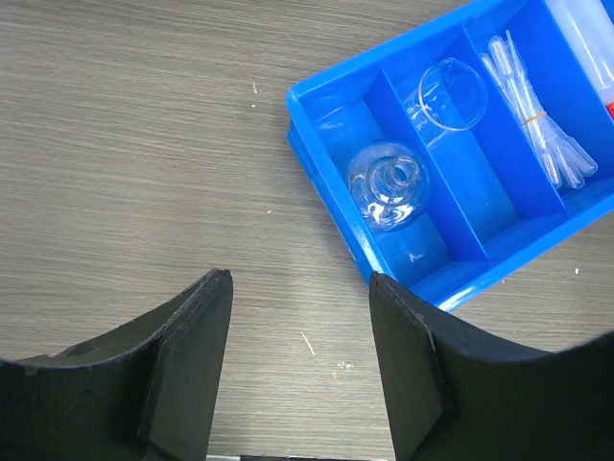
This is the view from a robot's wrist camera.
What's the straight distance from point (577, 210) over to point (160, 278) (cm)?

approximately 35.2 centimeters

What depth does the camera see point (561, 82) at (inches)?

approximately 13.7 inches

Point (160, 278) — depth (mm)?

approximately 332 millimeters

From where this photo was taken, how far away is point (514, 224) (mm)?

approximately 367 millimeters

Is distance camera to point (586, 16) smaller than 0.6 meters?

yep

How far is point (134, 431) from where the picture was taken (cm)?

approximately 6.7 centimeters

